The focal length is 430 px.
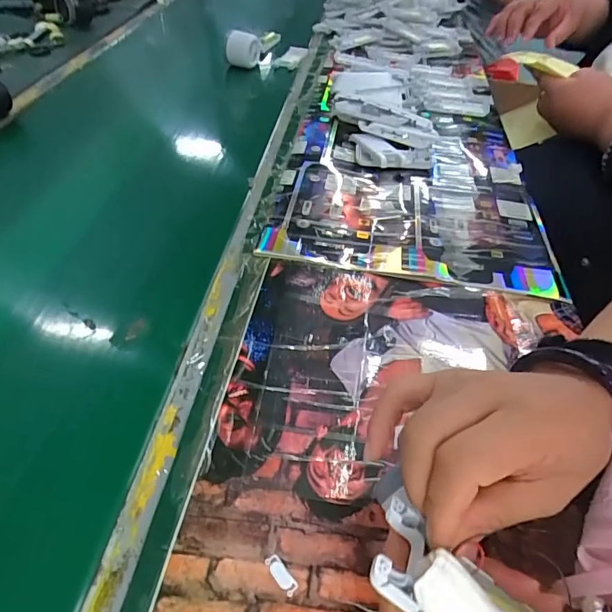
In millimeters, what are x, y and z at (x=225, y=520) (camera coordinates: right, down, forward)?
(-51, 136, 277)

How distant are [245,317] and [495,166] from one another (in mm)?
430

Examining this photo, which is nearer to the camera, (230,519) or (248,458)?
(230,519)

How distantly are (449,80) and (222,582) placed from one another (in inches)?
32.67

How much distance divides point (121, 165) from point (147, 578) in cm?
77.2

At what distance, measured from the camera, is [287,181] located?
547mm

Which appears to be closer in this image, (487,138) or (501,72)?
(487,138)

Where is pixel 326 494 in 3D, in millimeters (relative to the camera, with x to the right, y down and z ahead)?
(14, 127, 294)

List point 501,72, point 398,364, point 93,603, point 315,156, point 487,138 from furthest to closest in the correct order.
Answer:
1. point 501,72
2. point 487,138
3. point 315,156
4. point 398,364
5. point 93,603

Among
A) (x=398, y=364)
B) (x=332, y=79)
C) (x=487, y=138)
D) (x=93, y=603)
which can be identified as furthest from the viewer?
(x=332, y=79)

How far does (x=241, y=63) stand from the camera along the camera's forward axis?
0.840m

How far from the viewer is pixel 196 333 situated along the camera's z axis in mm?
385

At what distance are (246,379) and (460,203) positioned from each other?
1.166 ft

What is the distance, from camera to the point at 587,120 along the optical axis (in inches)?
23.89

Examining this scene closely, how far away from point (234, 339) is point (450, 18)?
1019 millimetres

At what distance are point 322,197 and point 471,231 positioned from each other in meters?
0.177

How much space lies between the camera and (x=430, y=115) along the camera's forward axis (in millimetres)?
687

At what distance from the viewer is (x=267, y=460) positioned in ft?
1.002

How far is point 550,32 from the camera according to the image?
70.1cm

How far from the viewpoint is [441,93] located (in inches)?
28.66

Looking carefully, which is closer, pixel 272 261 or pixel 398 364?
pixel 398 364

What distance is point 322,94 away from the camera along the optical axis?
0.733 meters

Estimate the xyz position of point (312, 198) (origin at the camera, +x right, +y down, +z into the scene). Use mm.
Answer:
(8, -129, 519)
